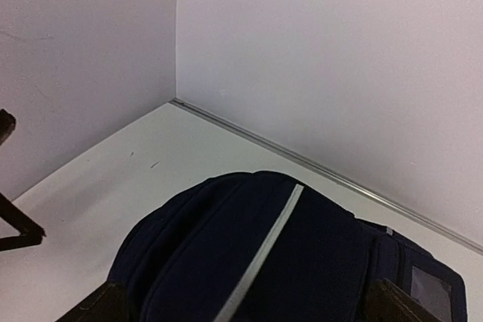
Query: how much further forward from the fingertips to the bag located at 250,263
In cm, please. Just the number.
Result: 13.1
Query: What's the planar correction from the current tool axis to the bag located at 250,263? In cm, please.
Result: left by 0.4, down by 12.6
